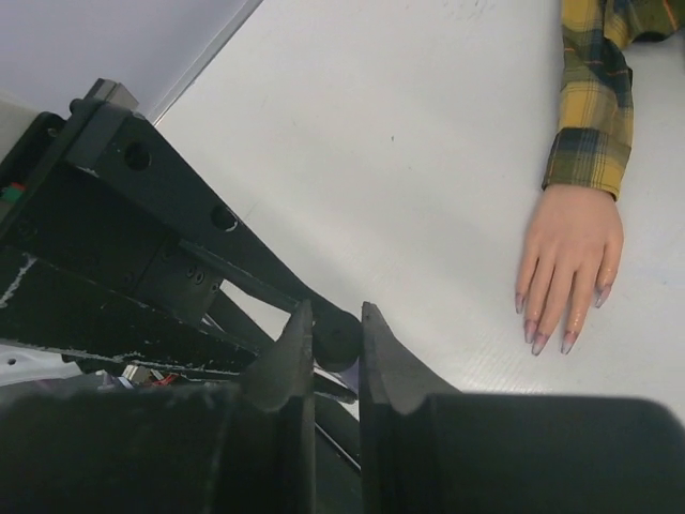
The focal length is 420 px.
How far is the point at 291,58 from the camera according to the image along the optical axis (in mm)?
557

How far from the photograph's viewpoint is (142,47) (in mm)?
583

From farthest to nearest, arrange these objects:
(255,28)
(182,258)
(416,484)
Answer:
(255,28), (182,258), (416,484)

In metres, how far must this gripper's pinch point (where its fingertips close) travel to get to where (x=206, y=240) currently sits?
0.052

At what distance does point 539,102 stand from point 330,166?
24.9 centimetres

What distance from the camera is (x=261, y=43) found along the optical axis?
57.5 centimetres

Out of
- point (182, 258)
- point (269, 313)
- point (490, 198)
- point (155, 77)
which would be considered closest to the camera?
point (182, 258)

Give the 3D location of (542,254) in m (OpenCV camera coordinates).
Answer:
(0.196, -0.008, 0.412)

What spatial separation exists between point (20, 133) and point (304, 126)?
44.3 cm

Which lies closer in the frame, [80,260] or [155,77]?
[80,260]

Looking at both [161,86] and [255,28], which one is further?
[161,86]

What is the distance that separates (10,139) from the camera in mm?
107

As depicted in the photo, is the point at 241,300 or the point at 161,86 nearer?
the point at 241,300

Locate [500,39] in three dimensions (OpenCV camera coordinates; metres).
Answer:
(0.186, -0.266, 0.493)

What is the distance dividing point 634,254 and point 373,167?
0.288m

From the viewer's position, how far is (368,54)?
53.0cm

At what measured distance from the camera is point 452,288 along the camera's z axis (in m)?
0.445

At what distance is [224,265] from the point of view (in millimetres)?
146

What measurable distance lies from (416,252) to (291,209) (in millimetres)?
160

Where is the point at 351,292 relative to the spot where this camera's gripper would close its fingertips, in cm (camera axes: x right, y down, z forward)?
(1.0, 1.6, 32.0)

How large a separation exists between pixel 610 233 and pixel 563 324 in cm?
9.8

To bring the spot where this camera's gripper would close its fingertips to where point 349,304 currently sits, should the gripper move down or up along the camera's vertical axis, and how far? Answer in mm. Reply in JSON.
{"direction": "down", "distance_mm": 29}

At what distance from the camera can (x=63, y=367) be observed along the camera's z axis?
35.7 centimetres

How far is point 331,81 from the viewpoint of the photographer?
1.753ft

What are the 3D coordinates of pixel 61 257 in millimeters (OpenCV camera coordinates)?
(-78, -1, 115)

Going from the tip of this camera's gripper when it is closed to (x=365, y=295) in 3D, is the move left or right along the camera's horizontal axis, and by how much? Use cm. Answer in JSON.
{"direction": "right", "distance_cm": 2.5}

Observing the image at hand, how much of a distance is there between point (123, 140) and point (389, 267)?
1.228 feet
